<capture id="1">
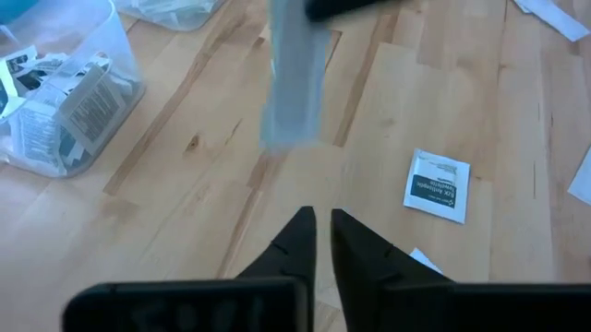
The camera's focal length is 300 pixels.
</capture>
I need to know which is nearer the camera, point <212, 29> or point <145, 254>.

point <145, 254>

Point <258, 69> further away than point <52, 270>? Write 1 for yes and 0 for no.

1

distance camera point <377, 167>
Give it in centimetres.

25.9 cm

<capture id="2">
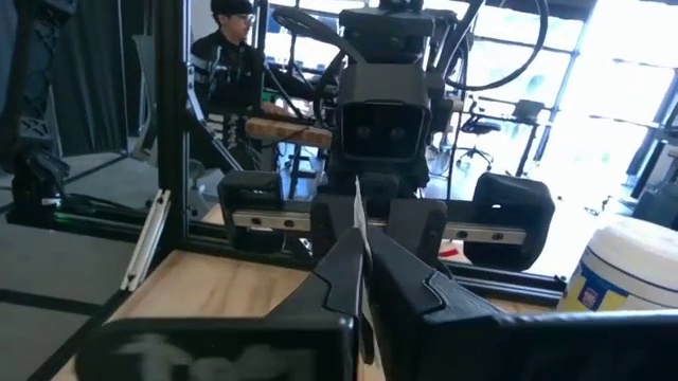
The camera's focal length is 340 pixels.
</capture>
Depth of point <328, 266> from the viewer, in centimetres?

7.8 cm

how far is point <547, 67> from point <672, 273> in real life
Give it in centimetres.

435.8 cm

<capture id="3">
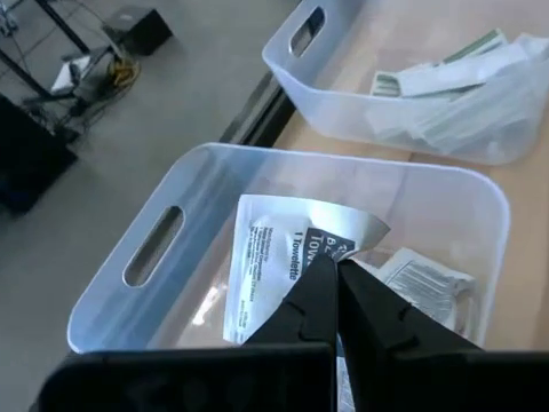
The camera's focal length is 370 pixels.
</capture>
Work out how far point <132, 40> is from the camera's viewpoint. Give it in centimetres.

270.9 cm

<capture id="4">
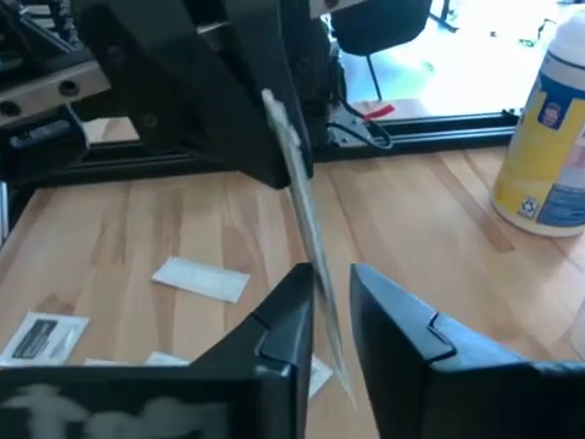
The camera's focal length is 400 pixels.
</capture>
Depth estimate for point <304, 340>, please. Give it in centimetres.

7.3 cm

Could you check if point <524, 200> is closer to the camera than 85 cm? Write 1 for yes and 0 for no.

1

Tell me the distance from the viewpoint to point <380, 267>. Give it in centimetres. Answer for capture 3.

22.9 cm

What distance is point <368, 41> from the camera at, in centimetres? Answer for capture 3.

37.2 cm

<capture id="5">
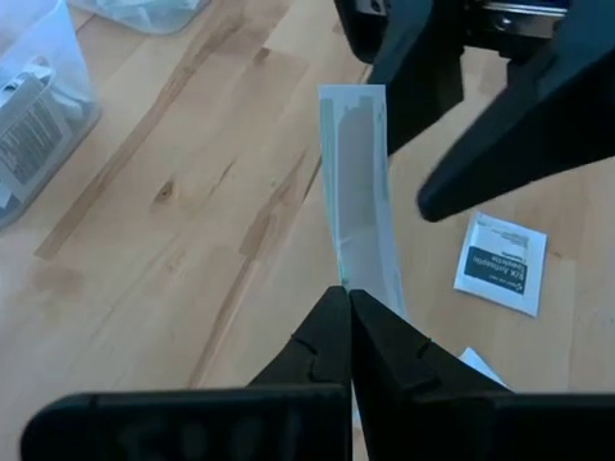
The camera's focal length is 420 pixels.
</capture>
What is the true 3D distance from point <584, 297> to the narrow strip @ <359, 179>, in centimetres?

20.2 cm

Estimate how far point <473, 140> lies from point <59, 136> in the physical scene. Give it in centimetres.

25.6 cm

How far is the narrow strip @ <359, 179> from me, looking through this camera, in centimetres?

11.9 cm

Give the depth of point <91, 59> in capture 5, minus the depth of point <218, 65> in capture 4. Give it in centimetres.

21.2 cm

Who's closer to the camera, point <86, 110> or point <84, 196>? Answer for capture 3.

point <84, 196>

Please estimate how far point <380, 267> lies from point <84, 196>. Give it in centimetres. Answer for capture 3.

216.8 cm

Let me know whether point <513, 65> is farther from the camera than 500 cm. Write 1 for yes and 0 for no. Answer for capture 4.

0

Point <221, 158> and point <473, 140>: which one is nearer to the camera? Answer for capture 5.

point <473, 140>

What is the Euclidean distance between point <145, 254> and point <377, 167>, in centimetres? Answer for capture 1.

19.6 cm

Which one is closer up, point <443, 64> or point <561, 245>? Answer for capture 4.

point <561, 245>

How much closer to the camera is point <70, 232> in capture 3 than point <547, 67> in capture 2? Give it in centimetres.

192.2 cm

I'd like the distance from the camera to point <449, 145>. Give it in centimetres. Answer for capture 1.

27.3 cm

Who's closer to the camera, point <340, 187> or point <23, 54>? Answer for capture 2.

point <340, 187>

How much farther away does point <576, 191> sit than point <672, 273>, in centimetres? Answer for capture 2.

350.6 cm

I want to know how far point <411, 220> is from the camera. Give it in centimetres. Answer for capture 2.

17.5 cm

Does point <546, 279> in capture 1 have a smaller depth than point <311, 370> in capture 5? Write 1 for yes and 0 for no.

0

